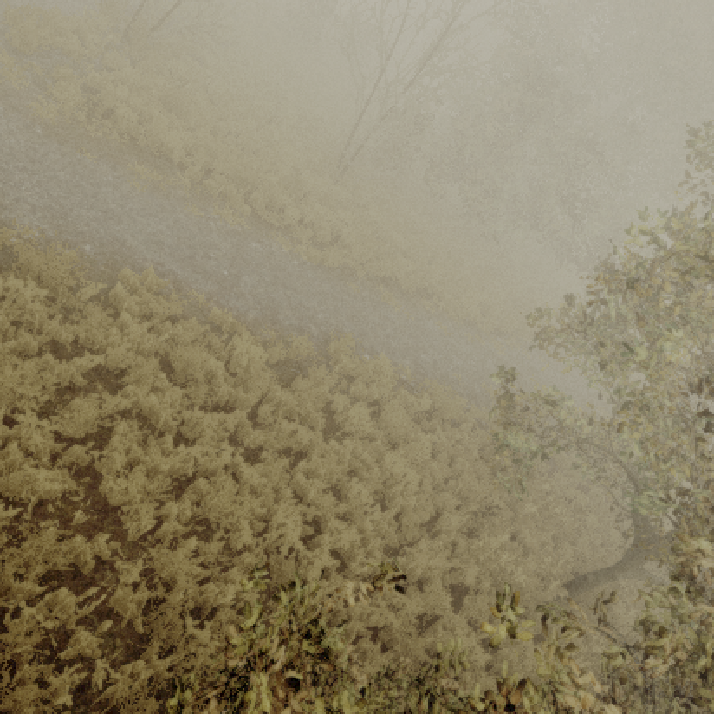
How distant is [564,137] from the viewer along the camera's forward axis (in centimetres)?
2041

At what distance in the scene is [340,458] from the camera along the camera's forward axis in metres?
9.96

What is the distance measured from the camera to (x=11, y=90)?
10712 millimetres

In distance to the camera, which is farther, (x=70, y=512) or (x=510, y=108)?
(x=510, y=108)

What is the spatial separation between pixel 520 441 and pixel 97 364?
22.4ft

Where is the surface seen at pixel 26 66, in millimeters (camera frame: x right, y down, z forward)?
(-6615, -5914, 11392)

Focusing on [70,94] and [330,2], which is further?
[330,2]

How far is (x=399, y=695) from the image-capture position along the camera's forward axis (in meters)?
8.09

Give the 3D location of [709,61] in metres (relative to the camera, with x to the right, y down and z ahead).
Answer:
(11.99, -10.04, 16.71)

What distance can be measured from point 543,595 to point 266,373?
674 centimetres

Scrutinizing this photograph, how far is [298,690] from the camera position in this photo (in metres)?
4.00

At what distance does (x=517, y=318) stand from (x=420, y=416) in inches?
319

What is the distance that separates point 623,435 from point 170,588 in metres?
6.25

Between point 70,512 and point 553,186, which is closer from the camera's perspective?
point 70,512

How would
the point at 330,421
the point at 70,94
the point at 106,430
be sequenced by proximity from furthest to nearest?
1. the point at 70,94
2. the point at 330,421
3. the point at 106,430

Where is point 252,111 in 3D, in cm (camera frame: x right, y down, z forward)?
(-312, -745, 1646)

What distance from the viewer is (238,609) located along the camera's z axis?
7.30m

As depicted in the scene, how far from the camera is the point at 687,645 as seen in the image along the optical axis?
4476 millimetres

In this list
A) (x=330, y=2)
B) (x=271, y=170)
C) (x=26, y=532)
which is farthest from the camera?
(x=330, y=2)

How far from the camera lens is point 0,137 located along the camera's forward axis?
32.8ft

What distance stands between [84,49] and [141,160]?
9.93 feet

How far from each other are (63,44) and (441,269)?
11.1 metres
